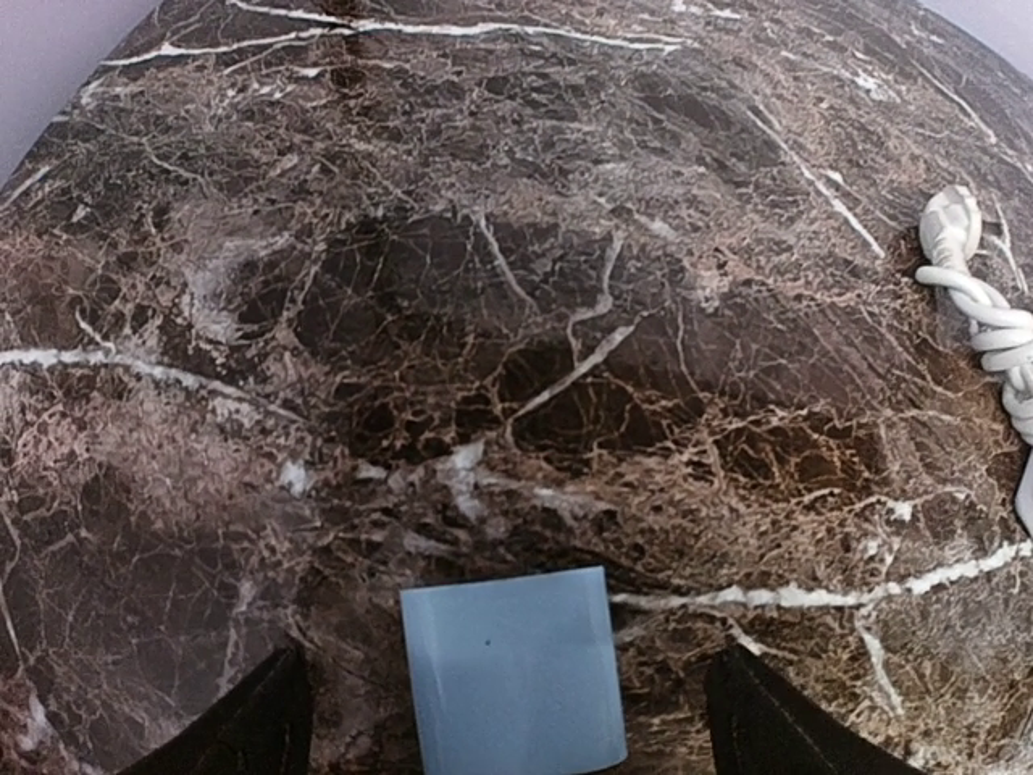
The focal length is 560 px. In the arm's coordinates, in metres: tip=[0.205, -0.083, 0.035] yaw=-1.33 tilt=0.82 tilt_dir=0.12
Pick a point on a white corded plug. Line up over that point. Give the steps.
White corded plug: at (953, 218)
Spot straight below the gripper: (514, 681)
Offset right in the picture ~ 0.184 m
Offset up in the picture ~ 0.139 m
Picture right, in the arm's axes = (cos(yaw), sin(yaw)) = (cos(-1.33), sin(-1.33)) = (0.238, -0.971)
Picture up, in the arm's axes = (-sin(yaw), cos(yaw)) = (0.971, 0.238)
Move = offset right * picture right + offset up * picture up = 0.184 * (0.238, -0.971) + 0.139 * (0.971, 0.238) = (0.179, -0.146) m
Goal = tip + move = (0.205, -0.083) + (0.179, -0.146) = (0.384, -0.229) m
Length of the move = sqrt(0.179**2 + (-0.146)**2) = 0.231 m
Lined up already (within 0.02 m)? 0.231 >= 0.02, so no
